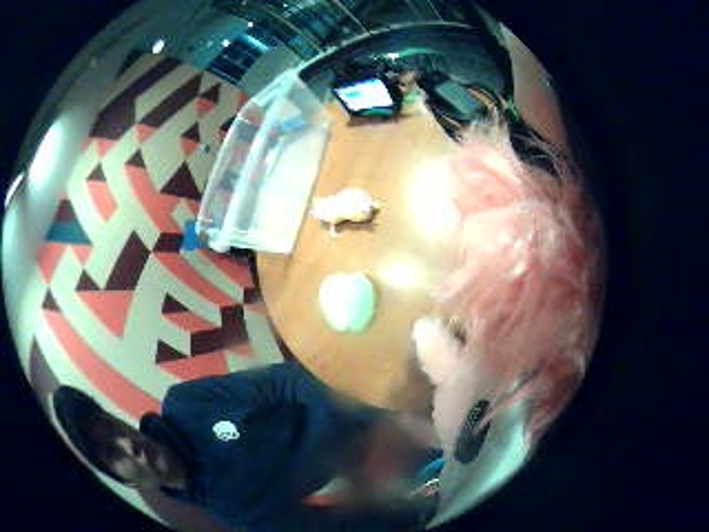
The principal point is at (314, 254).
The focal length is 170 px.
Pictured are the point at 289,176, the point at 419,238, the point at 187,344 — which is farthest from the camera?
the point at 187,344

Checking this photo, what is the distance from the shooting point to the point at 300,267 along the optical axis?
396 millimetres

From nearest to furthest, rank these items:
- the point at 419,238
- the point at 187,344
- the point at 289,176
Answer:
1. the point at 419,238
2. the point at 289,176
3. the point at 187,344

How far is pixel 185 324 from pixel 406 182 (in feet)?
5.687

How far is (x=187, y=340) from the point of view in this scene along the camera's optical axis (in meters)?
1.083

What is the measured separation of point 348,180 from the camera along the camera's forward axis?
346 millimetres

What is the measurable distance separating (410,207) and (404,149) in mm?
125

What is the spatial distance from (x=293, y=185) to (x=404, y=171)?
224mm

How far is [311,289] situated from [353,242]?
13.5 cm

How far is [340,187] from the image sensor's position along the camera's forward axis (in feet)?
1.174

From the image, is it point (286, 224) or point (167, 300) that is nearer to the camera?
point (286, 224)

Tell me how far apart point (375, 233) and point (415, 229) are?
6.9 cm

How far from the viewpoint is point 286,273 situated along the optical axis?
1.380 ft

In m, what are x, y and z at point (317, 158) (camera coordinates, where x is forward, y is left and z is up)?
(0.376, -0.008, 0.229)

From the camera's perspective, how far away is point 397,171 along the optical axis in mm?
280

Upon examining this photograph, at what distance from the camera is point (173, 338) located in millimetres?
1014

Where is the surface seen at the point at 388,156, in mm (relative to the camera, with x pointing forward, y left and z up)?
(295, -147, 195)

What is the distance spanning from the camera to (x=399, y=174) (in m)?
0.277

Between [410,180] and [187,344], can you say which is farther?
[187,344]

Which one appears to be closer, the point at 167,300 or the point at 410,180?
the point at 410,180

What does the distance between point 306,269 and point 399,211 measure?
0.224 m

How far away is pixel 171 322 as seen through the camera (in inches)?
43.55

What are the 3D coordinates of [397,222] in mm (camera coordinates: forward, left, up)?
(271, -140, 54)
